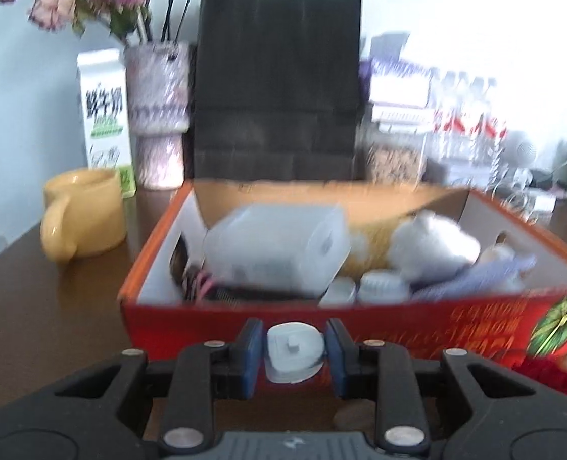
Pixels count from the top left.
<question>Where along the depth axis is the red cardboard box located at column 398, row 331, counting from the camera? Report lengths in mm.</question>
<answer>195 millimetres.</answer>
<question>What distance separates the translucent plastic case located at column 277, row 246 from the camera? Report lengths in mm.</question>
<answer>234 millimetres.</answer>
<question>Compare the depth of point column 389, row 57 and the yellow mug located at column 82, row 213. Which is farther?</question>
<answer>Point column 389, row 57.</answer>
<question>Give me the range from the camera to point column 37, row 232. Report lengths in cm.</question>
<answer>43.4 centimetres.</answer>
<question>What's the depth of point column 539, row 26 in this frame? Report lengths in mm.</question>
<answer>573 millimetres.</answer>
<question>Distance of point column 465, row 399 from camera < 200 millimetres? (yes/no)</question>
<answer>Yes.</answer>
